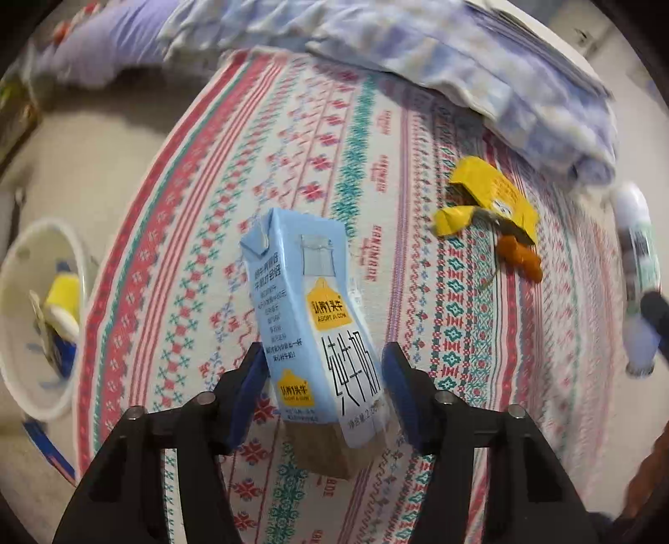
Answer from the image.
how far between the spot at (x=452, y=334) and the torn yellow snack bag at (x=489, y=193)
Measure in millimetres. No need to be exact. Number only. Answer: 125
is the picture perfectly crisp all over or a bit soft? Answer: it's a bit soft and blurry, especially toward the edges.
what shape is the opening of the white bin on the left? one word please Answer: round
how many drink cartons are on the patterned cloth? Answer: there is one carton on the cloth.
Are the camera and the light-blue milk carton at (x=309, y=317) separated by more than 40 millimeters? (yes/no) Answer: yes
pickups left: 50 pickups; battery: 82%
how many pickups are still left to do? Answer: 50 pickups
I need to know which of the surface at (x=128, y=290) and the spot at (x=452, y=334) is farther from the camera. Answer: spot at (x=452, y=334)
